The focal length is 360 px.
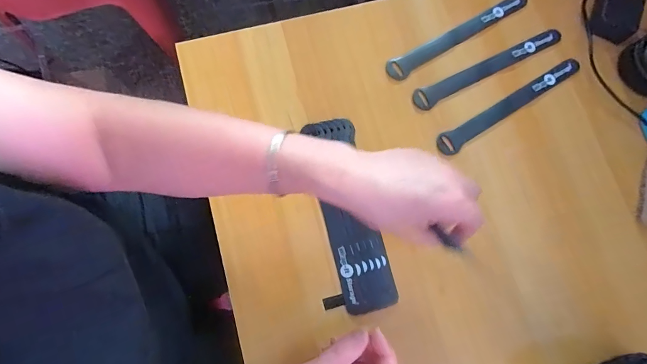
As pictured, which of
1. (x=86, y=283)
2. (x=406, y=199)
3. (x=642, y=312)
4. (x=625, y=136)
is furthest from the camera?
(x=625, y=136)

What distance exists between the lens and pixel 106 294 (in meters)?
0.22

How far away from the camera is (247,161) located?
268 mm

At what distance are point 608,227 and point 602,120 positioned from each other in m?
0.13

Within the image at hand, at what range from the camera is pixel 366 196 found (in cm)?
26.1

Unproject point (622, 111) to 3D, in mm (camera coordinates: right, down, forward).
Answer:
(359, -85, 426)

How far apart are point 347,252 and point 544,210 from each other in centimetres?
24.8

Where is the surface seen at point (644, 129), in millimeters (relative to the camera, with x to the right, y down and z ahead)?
(380, -62, 422)

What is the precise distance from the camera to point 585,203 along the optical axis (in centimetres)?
41.6

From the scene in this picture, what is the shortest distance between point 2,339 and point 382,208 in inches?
9.11

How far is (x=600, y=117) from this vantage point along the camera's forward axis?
0.42 m

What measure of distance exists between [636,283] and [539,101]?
0.23m

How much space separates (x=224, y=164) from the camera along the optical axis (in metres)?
0.28

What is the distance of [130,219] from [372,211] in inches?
11.03

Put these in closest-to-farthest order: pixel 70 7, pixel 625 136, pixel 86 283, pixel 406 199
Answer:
pixel 86 283 < pixel 406 199 < pixel 625 136 < pixel 70 7

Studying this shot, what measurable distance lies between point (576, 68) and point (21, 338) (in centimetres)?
57.4

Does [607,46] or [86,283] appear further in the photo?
[607,46]

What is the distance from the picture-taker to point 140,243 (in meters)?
0.39

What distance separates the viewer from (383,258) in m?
0.36

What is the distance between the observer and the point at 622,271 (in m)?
0.40

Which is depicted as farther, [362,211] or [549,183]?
[549,183]

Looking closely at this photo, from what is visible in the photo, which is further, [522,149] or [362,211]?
[522,149]

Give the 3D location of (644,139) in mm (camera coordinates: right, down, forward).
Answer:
(379, -50, 420)
